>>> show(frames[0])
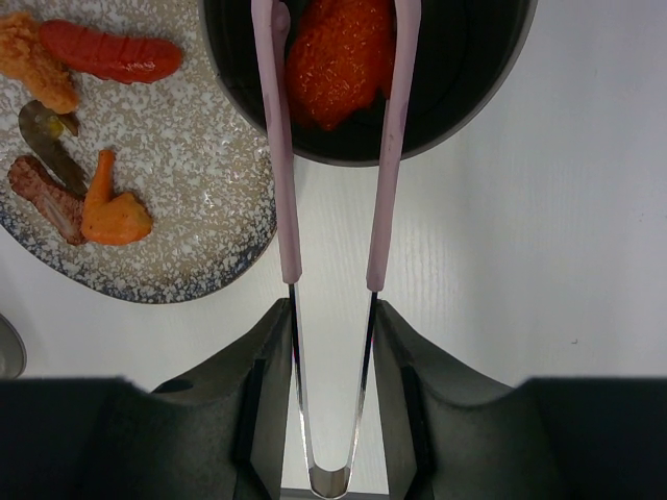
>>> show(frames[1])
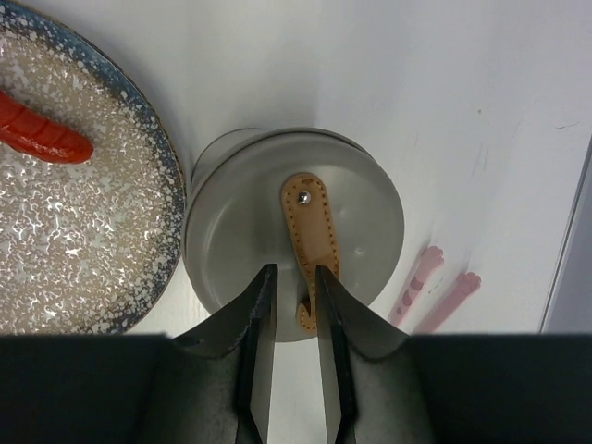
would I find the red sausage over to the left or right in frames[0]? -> Left
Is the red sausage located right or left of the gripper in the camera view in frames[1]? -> Left
